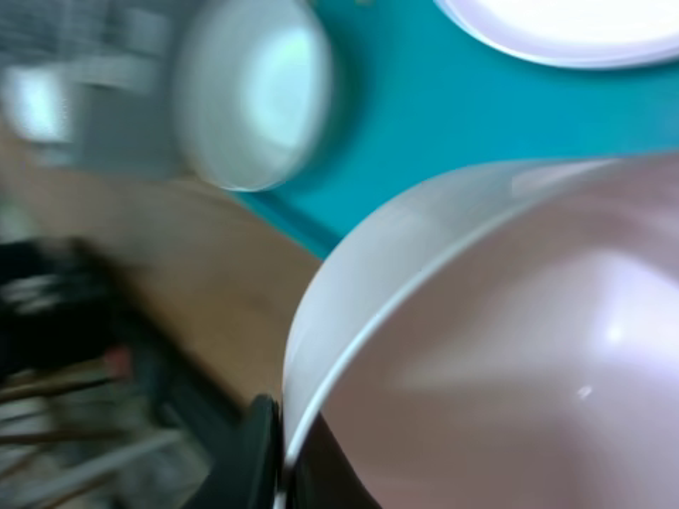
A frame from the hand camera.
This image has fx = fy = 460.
(1) does the gripper's pointing line pass within 1 in of the white bowl near (255, 68)
Write 1 for yes and 0 for no.
Solution: 0
